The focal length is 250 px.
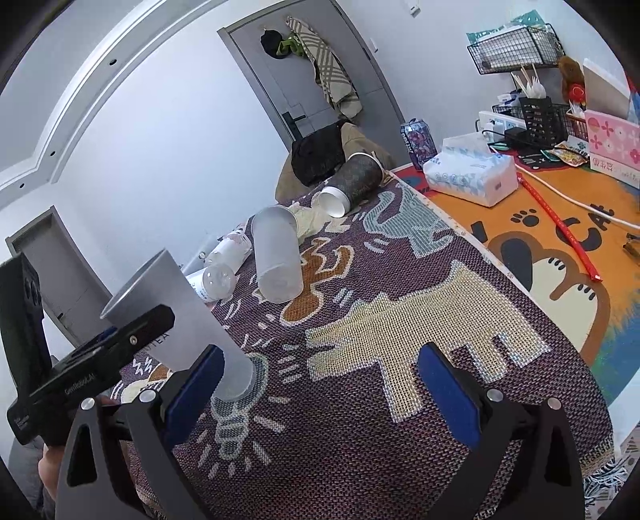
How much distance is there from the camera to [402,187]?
427mm

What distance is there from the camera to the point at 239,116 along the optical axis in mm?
1461

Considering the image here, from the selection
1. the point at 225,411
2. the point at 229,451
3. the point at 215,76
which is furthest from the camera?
the point at 215,76

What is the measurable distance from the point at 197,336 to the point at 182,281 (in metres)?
0.047

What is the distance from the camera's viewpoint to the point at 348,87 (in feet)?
4.121

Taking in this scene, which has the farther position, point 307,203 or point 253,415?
point 307,203

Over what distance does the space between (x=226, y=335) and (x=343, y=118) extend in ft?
5.513

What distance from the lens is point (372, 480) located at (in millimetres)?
112

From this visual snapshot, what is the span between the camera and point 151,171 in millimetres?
1591

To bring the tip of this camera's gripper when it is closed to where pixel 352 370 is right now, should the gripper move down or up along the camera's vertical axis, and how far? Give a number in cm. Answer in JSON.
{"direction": "down", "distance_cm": 4.2}

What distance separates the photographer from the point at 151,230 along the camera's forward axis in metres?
1.872

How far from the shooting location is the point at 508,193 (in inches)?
10.49

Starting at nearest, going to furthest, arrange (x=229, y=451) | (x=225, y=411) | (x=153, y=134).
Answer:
(x=229, y=451) < (x=225, y=411) < (x=153, y=134)

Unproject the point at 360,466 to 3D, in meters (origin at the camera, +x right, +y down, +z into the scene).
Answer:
(0.027, 0.126, 0.123)

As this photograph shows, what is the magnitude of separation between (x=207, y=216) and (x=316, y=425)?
203.2 centimetres

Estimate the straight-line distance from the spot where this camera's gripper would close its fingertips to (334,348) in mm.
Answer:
96

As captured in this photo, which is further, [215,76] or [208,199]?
[208,199]

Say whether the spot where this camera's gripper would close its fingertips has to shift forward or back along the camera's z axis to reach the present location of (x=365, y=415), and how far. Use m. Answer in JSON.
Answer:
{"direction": "forward", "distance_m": 0.024}

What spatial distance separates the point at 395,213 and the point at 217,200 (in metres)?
1.787

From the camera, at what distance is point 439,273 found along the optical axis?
0.223 metres

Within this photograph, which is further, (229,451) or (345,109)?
(345,109)

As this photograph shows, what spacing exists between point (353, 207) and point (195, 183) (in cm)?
175.2

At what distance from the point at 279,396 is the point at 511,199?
0.387m

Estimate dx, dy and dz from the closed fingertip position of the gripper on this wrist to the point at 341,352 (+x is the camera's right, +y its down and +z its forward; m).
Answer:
(0.018, 0.032, 0.079)

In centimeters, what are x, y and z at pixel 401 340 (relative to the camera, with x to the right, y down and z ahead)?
(6.7, 5.4, 18.9)

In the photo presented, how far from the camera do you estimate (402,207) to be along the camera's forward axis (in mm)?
373

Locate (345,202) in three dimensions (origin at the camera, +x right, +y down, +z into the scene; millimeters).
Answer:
(45, -130, 427)
